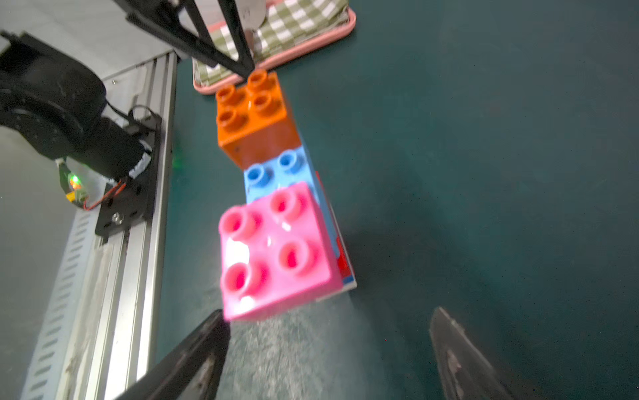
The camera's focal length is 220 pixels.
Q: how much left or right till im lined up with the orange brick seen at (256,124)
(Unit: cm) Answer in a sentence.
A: The TCP must translate sideways to align with the orange brick seen at (256,124), by 3.0 centimeters to the left.
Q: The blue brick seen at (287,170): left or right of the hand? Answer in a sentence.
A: The side of the gripper that the blue brick seen at (287,170) is on is the left.
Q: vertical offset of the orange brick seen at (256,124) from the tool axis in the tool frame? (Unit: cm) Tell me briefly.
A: Go 7.1 centimeters up.
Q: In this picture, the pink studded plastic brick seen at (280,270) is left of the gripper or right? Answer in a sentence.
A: The lateral correction needed for the pink studded plastic brick seen at (280,270) is to the left.
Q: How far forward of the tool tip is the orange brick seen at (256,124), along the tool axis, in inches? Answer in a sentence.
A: To be level with the orange brick seen at (256,124), the gripper must still advance 1.5 inches.
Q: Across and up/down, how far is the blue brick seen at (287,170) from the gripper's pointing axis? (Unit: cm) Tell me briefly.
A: You'd move 1.6 centimeters to the left and 5.5 centimeters up.
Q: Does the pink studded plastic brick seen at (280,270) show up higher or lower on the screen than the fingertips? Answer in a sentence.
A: The pink studded plastic brick seen at (280,270) is higher in the picture.
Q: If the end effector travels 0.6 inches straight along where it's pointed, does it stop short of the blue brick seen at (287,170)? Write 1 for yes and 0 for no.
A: 1
